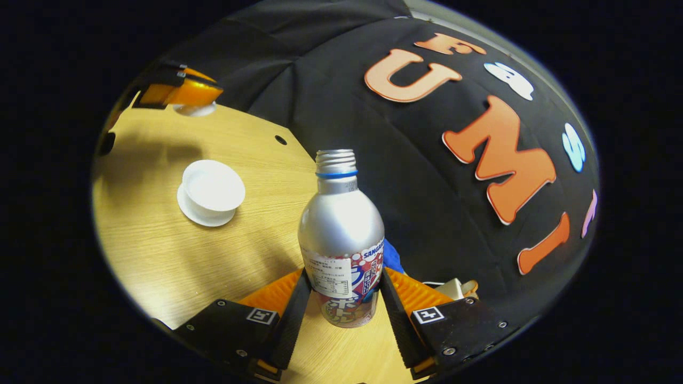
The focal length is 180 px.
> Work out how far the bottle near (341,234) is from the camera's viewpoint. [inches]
4 in.
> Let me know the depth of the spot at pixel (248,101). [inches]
21 in.
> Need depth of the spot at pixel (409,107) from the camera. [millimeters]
417 mm.
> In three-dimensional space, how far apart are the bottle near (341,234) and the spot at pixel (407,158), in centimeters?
43 cm.
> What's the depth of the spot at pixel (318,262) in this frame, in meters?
0.10 m.
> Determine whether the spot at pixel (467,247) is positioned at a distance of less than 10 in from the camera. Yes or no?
No.
